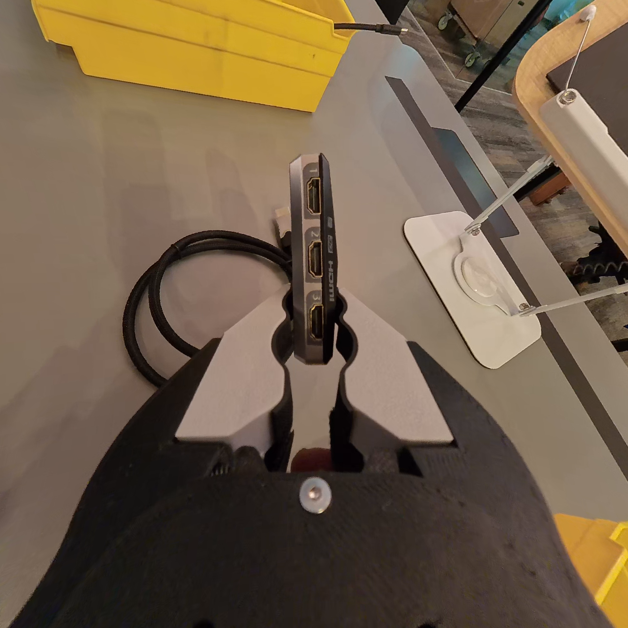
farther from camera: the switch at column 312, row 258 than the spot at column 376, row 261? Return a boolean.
false
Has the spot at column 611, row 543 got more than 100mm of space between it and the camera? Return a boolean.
true
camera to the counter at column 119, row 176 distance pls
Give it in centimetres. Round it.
24cm
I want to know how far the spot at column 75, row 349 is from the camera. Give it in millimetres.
182mm
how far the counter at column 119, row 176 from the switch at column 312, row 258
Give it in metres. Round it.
0.24m
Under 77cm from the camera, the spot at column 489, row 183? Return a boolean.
true
